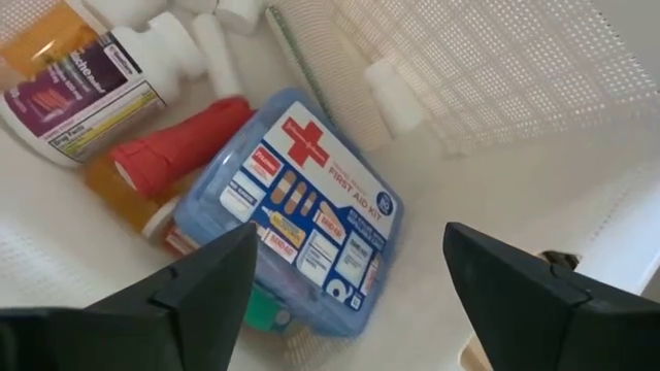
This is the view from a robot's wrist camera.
Q1. depth from camera for point (409, 104)
Answer in a sentence.
A1. It's about 27.9 centimeters away.

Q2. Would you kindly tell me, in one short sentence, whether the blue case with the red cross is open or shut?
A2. The blue case is shut.

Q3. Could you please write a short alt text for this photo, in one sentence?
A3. A robot gripper reaches into a white container holding medical supplies and several bottles.

Q4. What depth would a depth sensor at the camera report for the orange bottle seen at (124, 196)? Tell me briefly.
A4. 25.4 centimeters.

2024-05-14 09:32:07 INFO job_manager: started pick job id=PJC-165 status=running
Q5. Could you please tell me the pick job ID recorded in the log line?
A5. PJC-165

Q6. The point seen at (170, 156) and the orange bottle seen at (124, 196): distance? Answer in a sentence.
A6. It's about 4.8 centimeters.

Q7. Distance from camera to the point seen at (170, 156): does it exceed 50 centimeters? (Y/N)
A7. N

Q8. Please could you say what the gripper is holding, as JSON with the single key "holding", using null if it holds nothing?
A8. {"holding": null}

